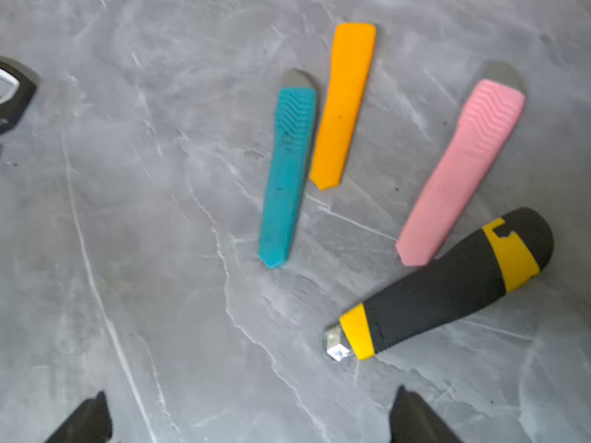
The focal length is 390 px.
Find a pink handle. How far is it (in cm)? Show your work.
Position in the image: (495, 105)
Edges: (402, 262), (506, 86)
Apparent size = sqrt((506 - 402)**2 + (262 - 86)**2) = 204 px
Physical size ~ 14.2 cm
Depth = focal length * physical size / apparent size = 390 * 14.2 / 204 = 27.1 cm
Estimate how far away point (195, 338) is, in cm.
29.2
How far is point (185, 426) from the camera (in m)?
0.273
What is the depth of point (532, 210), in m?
0.250
